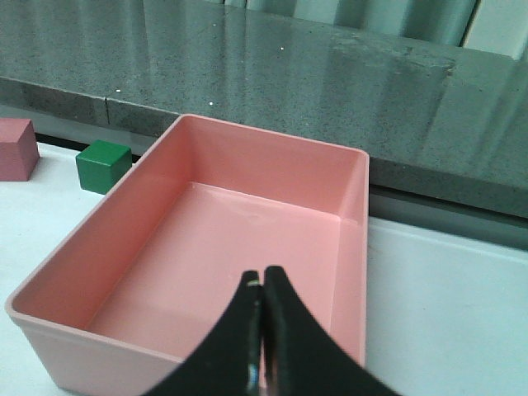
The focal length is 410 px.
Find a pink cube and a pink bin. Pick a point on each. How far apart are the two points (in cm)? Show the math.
Pink cube: at (19, 152), depth ≈ 50.8 cm
Pink bin: at (226, 198), depth ≈ 54.8 cm
Gap across the image ≈ 26.0 cm
Depth gap = 54.8 − 50.8 = 4.0 cm
Distance = √(gap across the image² + depth gap²) = √(26.0² + 4.0²) = 26.3 cm
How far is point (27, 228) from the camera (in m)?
0.465
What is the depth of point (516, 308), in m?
0.463
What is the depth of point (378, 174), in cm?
52.1
